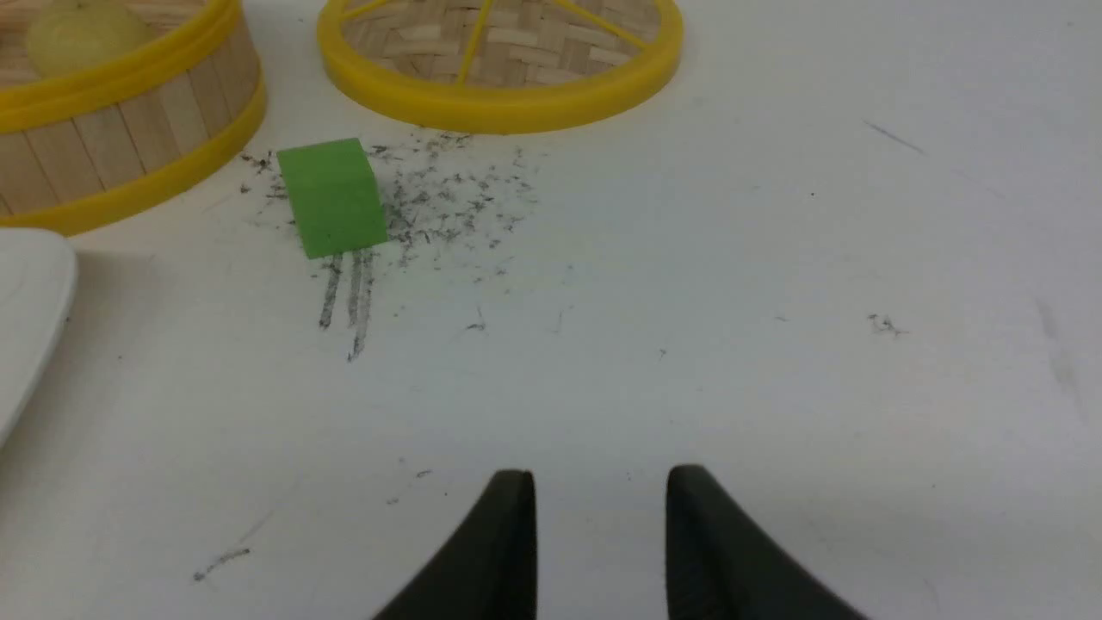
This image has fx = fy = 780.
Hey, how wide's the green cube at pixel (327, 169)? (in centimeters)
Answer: ~3.4 cm.
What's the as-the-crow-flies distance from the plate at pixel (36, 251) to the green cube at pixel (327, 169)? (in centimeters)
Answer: ~10.7 cm.
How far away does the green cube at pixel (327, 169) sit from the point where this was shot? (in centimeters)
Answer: ~30.7 cm.
